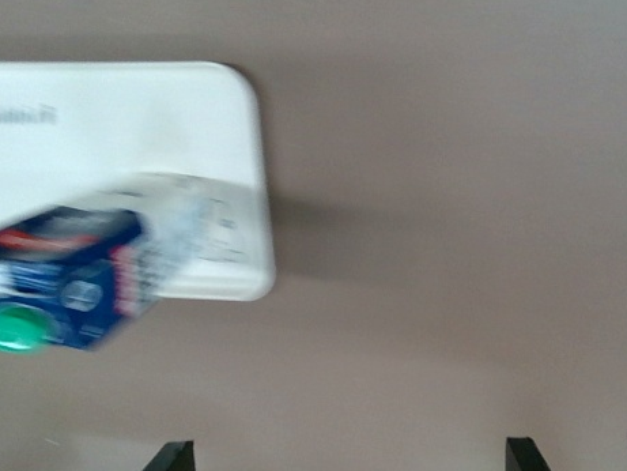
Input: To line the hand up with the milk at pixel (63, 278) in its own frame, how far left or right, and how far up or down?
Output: 0.169 m left and 0.031 m up
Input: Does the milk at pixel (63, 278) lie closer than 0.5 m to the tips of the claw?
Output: Yes
